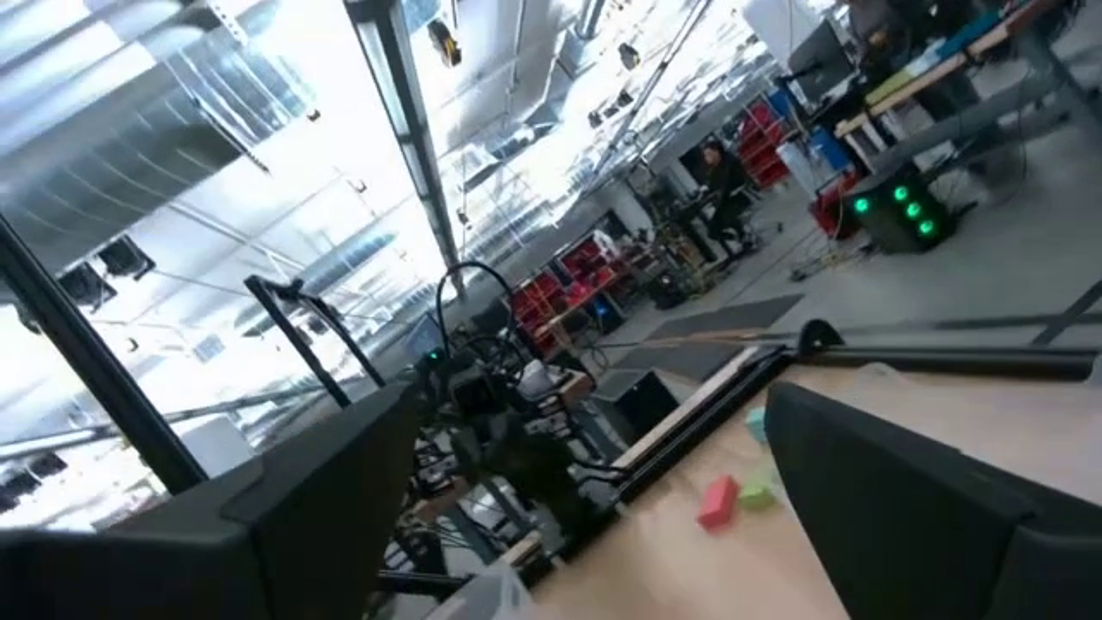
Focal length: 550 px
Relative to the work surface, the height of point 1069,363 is 15 millimeters.
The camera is 292 millimeters above the work surface.
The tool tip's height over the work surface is 267 millimeters.
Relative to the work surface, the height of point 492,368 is 254 millimeters.
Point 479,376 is 256 millimeters above the work surface.
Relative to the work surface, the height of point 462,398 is 250 millimeters.
